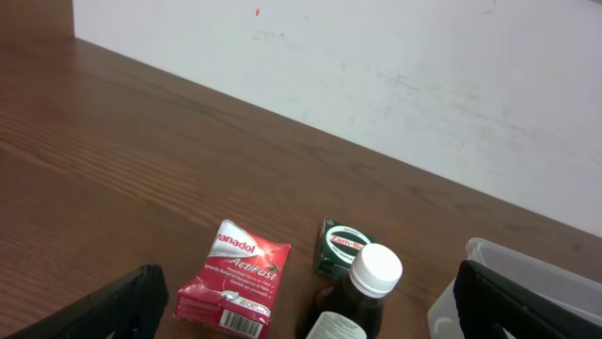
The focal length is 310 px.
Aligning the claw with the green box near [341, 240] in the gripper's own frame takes 0.04 m right and 0.14 m down.
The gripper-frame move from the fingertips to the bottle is 0.03 m right, 0.10 m down and 0.07 m forward.
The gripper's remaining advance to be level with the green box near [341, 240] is 0.20 m.
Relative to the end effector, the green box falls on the right.
